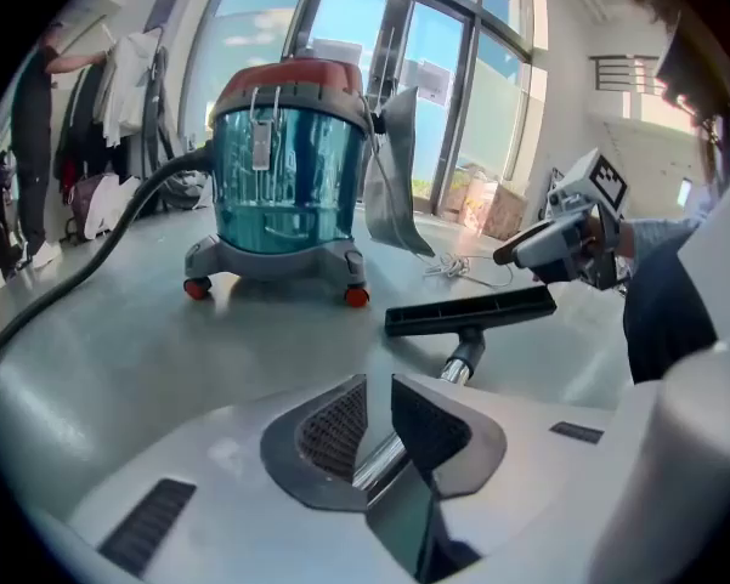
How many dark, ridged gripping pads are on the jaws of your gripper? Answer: Two pads
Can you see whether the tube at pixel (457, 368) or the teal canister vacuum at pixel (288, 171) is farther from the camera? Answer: teal canister vacuum
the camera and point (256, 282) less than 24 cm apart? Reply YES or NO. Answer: NO
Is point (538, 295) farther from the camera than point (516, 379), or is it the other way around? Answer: point (516, 379)
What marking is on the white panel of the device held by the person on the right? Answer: It has a black and white square marker pattern, like a fiducial tag.
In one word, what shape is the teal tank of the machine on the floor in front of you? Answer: Cylindrical
